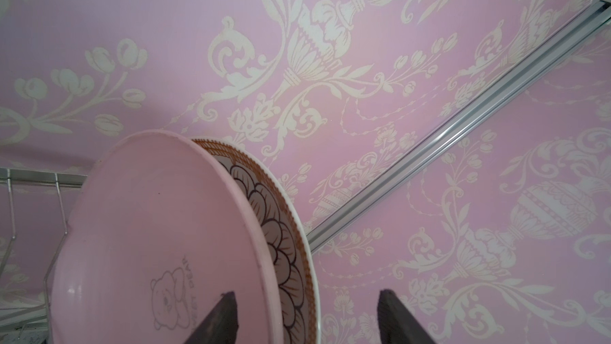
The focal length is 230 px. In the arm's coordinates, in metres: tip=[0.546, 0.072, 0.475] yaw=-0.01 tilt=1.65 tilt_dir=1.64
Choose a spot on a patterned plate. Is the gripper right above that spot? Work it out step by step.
Patterned plate: pixel (282, 249)
Going straight down, the gripper lands at: (264, 337)
Offset right in the picture ~ -0.007 m (measured in the arm's xy plane; from this camera angle, the point appears right of the landing spot)
Offset up in the picture ~ 0.036 m
Picture right, in the arm's axes = (cos(yaw), sin(yaw)) = (cos(-0.01), sin(-0.01)) = (1.000, -0.010)
Picture up, in the arm's axes = (-sin(yaw), cos(yaw)) = (0.010, 1.000)
Move = offset right * picture right + offset up * picture up = -0.007 * (1.000, -0.010) + 0.036 * (0.010, 1.000) = (-0.007, 0.036) m
Target = tip + move = (0.546, 0.072) + (-0.007, 0.036) = (0.539, 0.108) m
Length of the move = sqrt((-0.007)**2 + 0.036**2) = 0.037 m
Lined up (within 0.02 m)? 0.037 >= 0.02, so no
